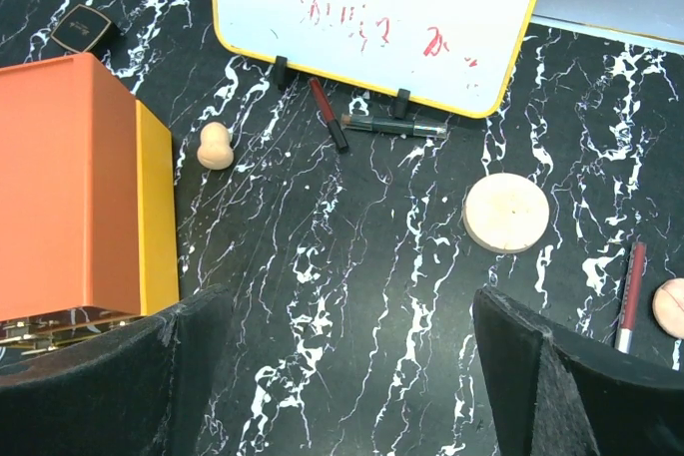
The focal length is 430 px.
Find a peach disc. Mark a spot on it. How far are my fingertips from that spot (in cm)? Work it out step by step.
Where the fingertips would meet: pixel (349, 295), depth ~ 14.9 cm
Peach disc: pixel (505, 212), depth ~ 45.7 cm
Forward = object depth - fingertip depth = 45.7 - 14.9 = 30.8 cm
Right of the fingertips ~ 14.9 cm
Down from the fingertips ~ -5.1 cm
Straight-line distance = sqrt(forward**2 + right**2 + down**2) = sqrt(30.8**2 + 14.9**2 + (-5.1)**2) = 34.6 cm
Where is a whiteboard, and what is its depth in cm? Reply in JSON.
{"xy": [377, 41], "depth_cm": 46.2}
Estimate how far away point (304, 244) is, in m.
0.48
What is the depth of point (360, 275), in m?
0.46
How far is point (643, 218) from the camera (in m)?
0.46
